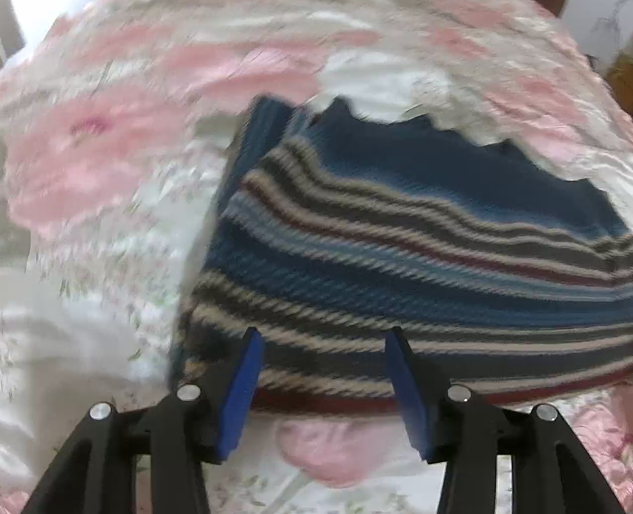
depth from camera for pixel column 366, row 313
178 mm

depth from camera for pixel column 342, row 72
322 mm

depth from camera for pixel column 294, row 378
152 mm

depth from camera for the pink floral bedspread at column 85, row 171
201 mm

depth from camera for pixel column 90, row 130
222 mm

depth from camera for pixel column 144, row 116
241 mm

